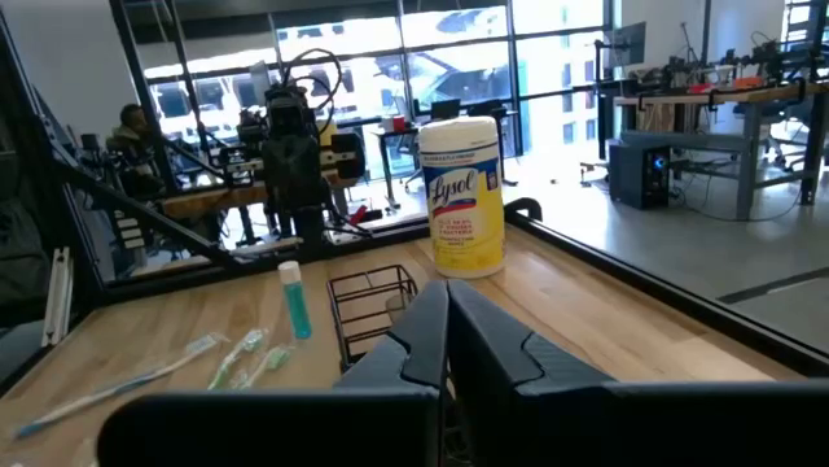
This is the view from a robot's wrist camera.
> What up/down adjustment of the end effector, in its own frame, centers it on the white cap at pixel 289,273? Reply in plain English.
It's 6 inches down.
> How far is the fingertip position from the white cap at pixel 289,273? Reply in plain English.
Around 16 inches, I'd say.
